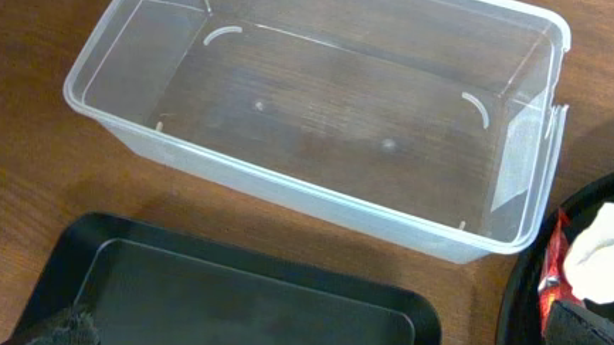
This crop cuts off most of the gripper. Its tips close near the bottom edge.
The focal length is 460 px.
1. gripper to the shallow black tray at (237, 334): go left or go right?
The answer is left.
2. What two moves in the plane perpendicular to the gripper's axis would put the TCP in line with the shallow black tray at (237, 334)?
It's 6.3 cm to the left and 18.2 cm down in the gripper's frame.
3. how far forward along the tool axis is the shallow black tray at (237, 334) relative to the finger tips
Estimated 17.3 cm.
